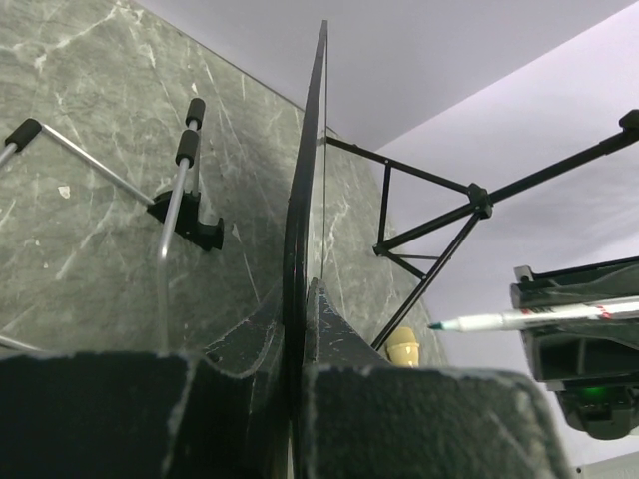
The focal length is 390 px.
How far is the whiteboard @ [302, 200] located from the surface at [611, 368] in centimetres? Round it. Leave out the unit.
Answer: 22
distance from camera to the whiteboard @ [302, 200] in centimetres? Round it. Leave out the unit.
Answer: 11
Is the surface at [611, 368] more remote from the camera than the surface at [404, 245]? (Y/N)
Answer: N
How much distance separates the camera from the surface at [91, 134] in centimetres? Round it. Leave out the unit.
Answer: 32
Roughly how far is the surface at [404, 245] from the surface at [91, 134] in the actual scene in centimetres? Round it. Leave out the unit.
Answer: 79
Less than 40 cm between the lens and the surface at [193, 206]? (Y/N)
Answer: Y
Estimate the real-world distance between the surface at [119, 43] and the surface at [193, 206]. In centimetres, please. Round it. Leave out the unit.
Answer: 21
How far away from the viewer does the surface at [565, 238] sit in centimetres? Round it. Leave out the unit.
Answer: 82
